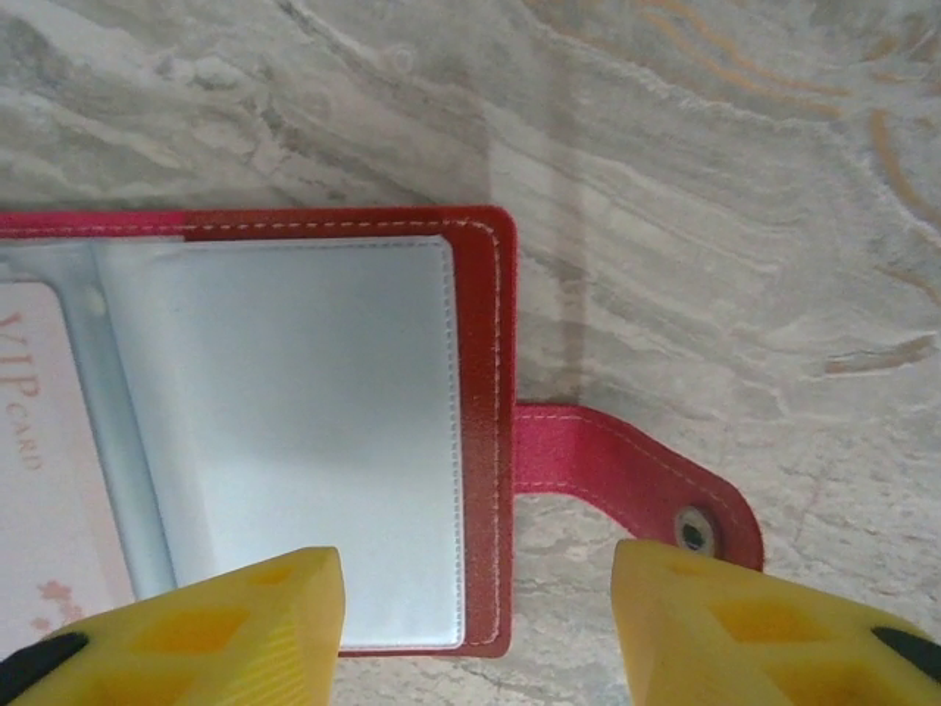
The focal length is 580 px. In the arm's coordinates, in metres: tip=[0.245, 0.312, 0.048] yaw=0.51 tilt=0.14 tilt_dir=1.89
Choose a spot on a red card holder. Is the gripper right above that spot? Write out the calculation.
Red card holder: at (521, 447)
Where the gripper would land: (473, 483)
Error right in the image ~ 0.011 m
Error up in the image ~ 0.007 m
Image right, in the arm's axes = (cos(yaw), sin(yaw)) = (cos(0.51), sin(0.51)) = (0.873, 0.488)
Image up, in the arm's axes = (-sin(yaw), cos(yaw)) = (-0.488, 0.873)
Move = error right * image right + error up * image up = 0.011 * (0.873, 0.488) + 0.007 * (-0.488, 0.873) = (0.006, 0.011) m
Target = tip + move = (0.245, 0.312) + (0.006, 0.011) = (0.251, 0.323) m
Distance to move = sqrt(0.006**2 + 0.011**2) = 0.013 m
Lined up (within 0.02 m)? 0.013 < 0.02, so yes
